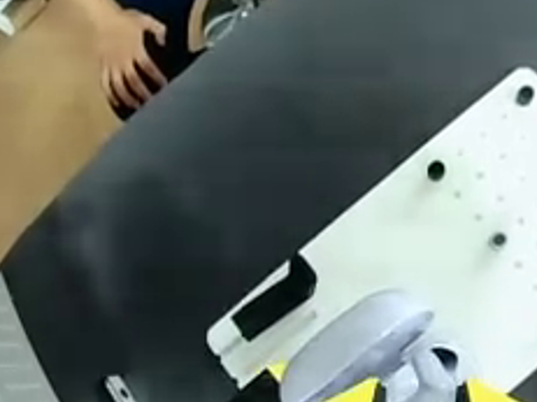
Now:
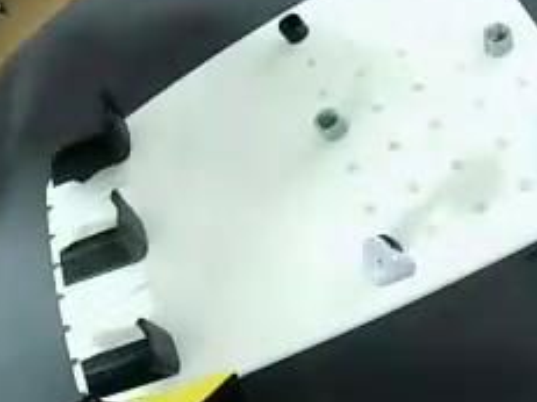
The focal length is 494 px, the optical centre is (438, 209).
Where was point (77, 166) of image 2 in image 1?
[265, 314]
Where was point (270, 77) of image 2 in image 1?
[427, 210]
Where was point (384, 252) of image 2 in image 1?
out of view
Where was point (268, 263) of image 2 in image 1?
[480, 340]
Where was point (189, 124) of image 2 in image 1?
[365, 257]
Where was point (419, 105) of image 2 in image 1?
out of view
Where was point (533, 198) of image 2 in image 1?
out of view
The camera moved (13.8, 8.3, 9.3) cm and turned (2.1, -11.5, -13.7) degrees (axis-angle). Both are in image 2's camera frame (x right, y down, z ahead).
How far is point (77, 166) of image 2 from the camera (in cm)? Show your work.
Match in image 1: (265, 314)
Lens distortion: too large to triangulate
Depth by eye ≈ 21.6 cm
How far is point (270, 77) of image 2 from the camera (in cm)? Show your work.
Match in image 1: (427, 210)
Lens distortion: too large to triangulate
Depth by eye ≈ 22.5 cm
